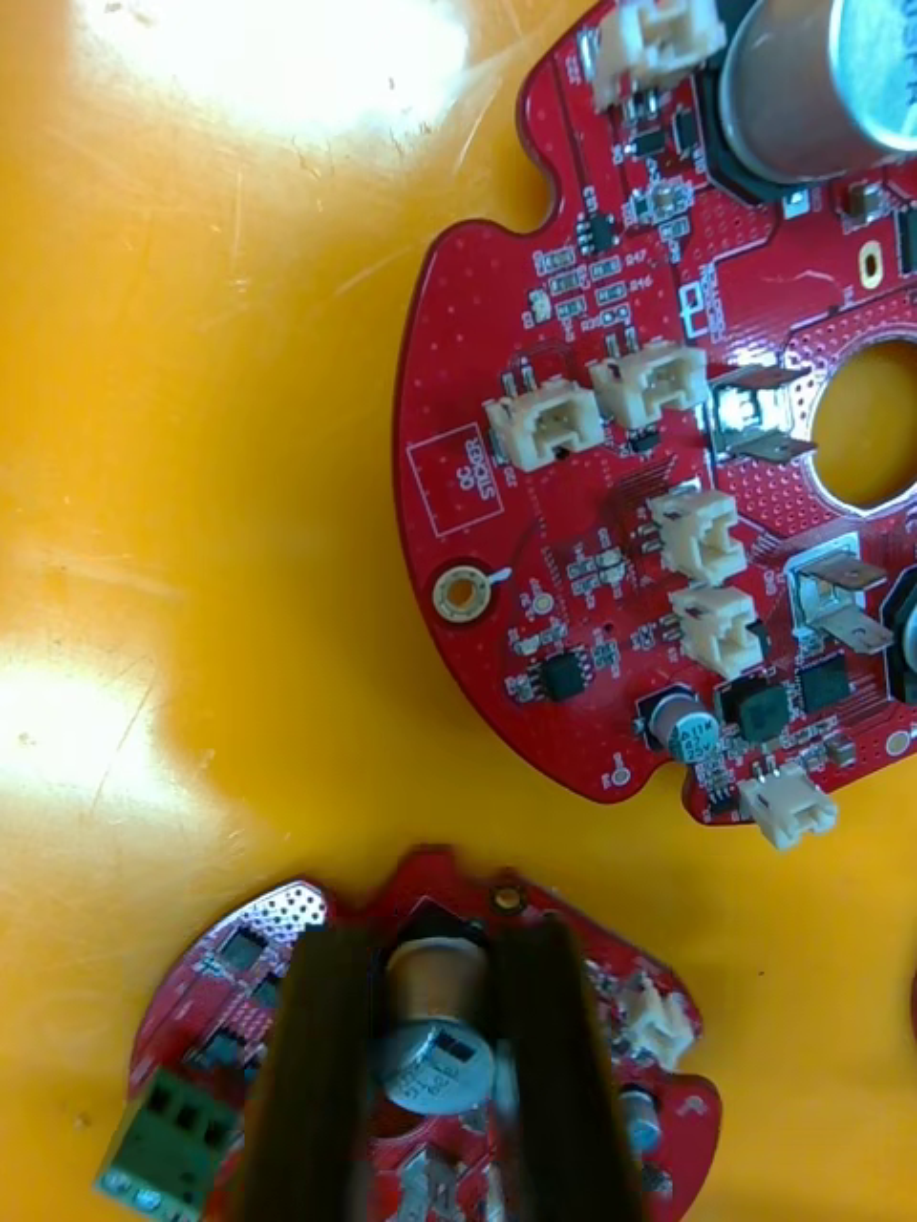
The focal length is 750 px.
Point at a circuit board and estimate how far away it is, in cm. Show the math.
Pixel: (564, 583)
Endpoints: (655, 92), (655, 770)
Span in pixels = 770 - 92 = 678 px
Physical span: about 7.0 cm
Distance = focal length * physical span / span in pixels = 750 * 7.0 / 678 = 7.7 cm
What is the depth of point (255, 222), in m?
0.08
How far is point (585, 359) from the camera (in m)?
0.07
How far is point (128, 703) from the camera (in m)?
0.10
